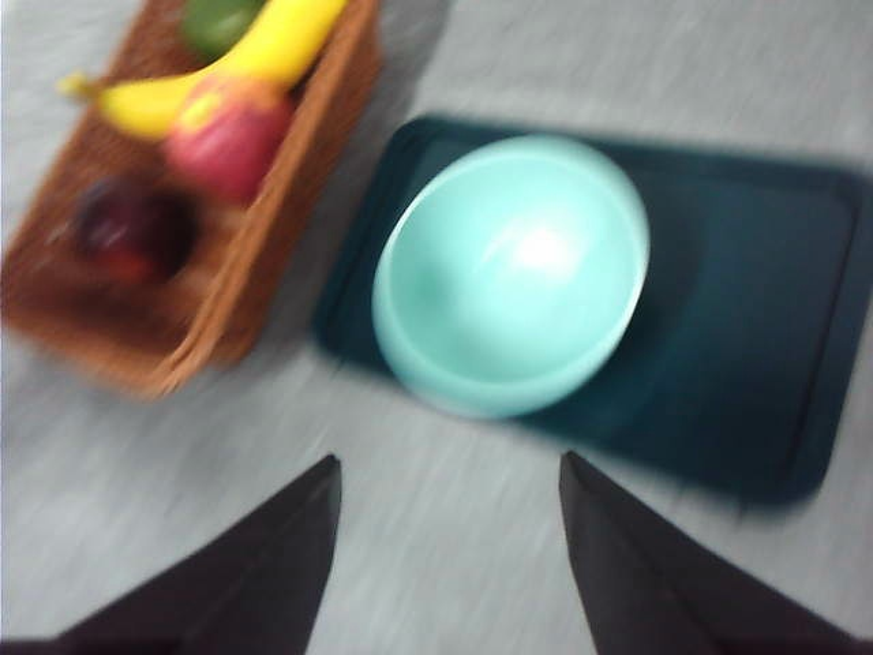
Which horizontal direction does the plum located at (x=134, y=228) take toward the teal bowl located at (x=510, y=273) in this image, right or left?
Right

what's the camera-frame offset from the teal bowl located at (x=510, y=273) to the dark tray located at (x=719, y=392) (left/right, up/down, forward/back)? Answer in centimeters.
8.8 centimeters to the right / 5.7 centimeters down / 5.0 centimeters back

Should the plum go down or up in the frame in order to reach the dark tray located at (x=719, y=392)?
Down

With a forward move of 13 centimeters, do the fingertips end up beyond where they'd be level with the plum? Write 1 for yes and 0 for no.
0

